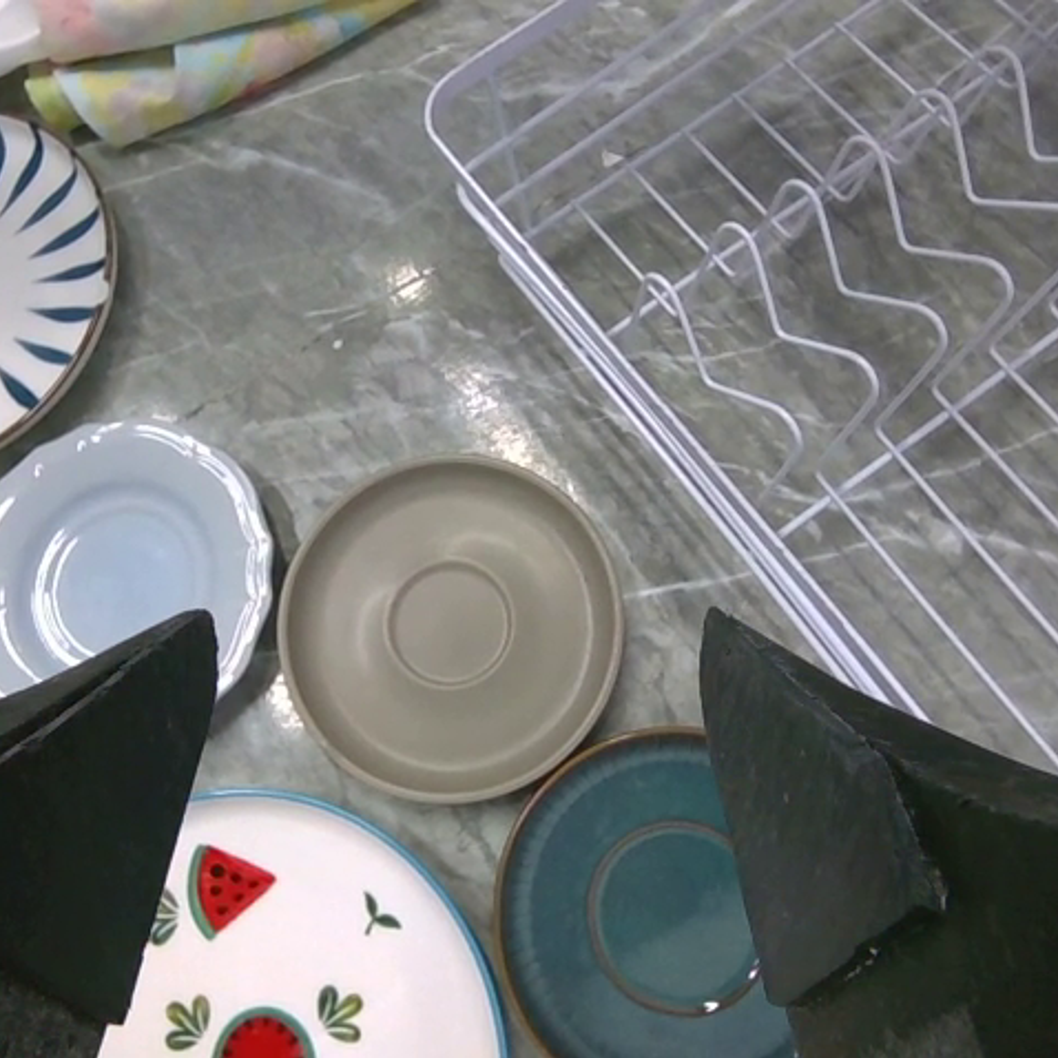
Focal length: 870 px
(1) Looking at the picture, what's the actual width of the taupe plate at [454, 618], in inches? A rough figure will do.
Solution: 6
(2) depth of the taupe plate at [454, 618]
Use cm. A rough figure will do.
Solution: 37
